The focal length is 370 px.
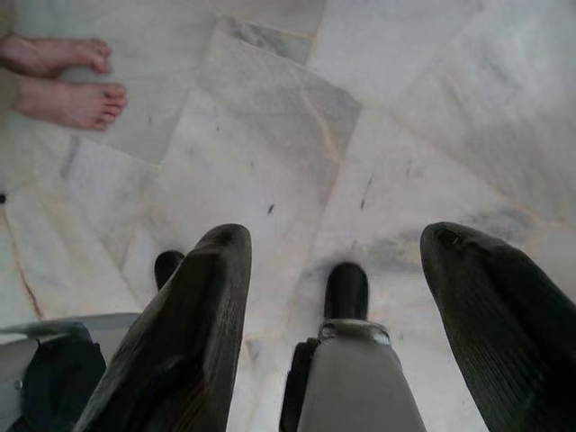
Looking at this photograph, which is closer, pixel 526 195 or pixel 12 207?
pixel 526 195

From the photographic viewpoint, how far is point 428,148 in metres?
0.629

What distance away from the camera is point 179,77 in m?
0.706

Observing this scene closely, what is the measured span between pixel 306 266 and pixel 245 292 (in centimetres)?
56.3

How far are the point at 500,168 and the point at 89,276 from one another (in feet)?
2.578

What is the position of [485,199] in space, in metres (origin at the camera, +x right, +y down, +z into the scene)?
(0.336, -0.028, 0.614)

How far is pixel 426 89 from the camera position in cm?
63.3

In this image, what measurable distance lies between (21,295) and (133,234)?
0.275 meters

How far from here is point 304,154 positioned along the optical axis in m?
0.658

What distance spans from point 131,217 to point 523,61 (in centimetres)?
76.2

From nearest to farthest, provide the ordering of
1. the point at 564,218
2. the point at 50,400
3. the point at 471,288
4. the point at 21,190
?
the point at 471,288 < the point at 50,400 < the point at 564,218 < the point at 21,190

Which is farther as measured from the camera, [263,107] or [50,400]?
[263,107]

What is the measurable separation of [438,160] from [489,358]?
611mm

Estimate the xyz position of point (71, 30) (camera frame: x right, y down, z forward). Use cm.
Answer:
(-46.3, -39.9, 77.3)

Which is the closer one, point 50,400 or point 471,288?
point 471,288

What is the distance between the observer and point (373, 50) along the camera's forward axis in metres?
0.648

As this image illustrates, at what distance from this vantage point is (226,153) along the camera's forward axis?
26.87 inches

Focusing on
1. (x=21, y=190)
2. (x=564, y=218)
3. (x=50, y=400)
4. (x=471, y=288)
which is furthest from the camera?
(x=21, y=190)

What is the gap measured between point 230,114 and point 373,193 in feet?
0.993

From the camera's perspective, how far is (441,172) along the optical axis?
62.4 centimetres

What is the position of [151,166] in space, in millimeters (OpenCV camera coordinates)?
(-265, -96, 706)

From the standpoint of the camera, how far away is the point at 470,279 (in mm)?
75

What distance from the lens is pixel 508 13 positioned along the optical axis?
0.622m
